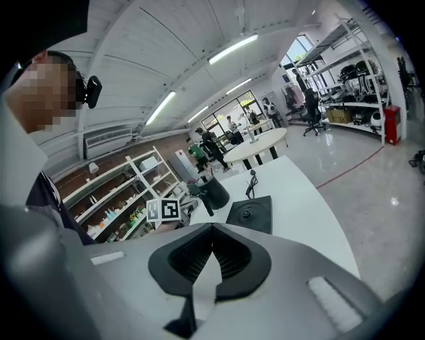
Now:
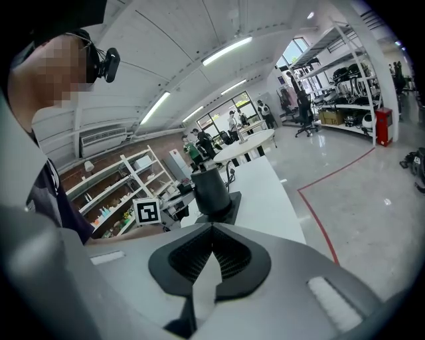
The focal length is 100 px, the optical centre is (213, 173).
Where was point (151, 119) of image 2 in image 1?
[157, 119]
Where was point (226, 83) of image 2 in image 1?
[231, 82]
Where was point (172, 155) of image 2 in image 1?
[178, 156]
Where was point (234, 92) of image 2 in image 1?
[239, 91]
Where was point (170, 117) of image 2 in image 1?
[175, 117]
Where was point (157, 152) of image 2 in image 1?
[163, 153]
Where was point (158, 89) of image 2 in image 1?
[163, 89]
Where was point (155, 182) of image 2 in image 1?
[161, 183]
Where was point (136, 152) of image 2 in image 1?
[141, 153]
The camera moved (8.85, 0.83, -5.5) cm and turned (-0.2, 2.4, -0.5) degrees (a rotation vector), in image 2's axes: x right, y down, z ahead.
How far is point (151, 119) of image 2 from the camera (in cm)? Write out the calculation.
In image 1: (157, 119)
Lens distortion: too large to triangulate
Depth: about 299.3 cm
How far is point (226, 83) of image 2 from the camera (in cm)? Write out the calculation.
In image 1: (231, 82)
Lens distortion: too large to triangulate
Depth: about 298.1 cm
